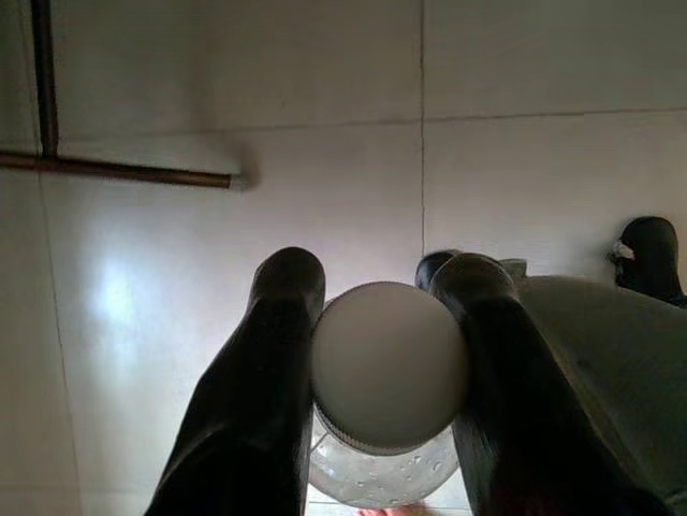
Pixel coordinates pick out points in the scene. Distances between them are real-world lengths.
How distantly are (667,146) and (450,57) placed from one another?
287mm

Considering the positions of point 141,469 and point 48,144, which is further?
point 141,469

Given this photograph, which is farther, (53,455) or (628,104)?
(53,455)

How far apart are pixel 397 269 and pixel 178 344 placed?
368mm

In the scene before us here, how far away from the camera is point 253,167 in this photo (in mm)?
605

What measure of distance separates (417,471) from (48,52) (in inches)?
25.05

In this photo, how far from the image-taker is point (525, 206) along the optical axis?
56.3cm

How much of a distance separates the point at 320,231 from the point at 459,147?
215mm

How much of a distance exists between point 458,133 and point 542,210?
5.74 inches

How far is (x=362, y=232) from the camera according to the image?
59.8 cm

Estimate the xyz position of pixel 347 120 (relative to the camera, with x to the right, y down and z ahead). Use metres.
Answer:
(-0.001, -0.177, 0.576)

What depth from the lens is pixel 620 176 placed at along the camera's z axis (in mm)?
542

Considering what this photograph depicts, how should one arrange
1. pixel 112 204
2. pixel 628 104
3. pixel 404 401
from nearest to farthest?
pixel 404 401 → pixel 628 104 → pixel 112 204

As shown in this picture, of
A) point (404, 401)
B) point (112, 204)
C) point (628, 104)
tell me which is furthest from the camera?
point (112, 204)

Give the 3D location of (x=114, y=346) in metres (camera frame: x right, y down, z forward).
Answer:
(-0.382, 0.149, 0.708)

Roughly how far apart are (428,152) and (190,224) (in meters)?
0.357

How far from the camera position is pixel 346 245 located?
60.4 cm

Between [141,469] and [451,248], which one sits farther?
[141,469]

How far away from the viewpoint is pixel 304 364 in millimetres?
69

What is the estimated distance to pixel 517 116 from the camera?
21.55 inches

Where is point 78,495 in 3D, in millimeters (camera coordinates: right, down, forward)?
(-480, 427, 770)

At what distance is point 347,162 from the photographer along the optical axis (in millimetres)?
585

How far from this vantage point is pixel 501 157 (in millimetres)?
557
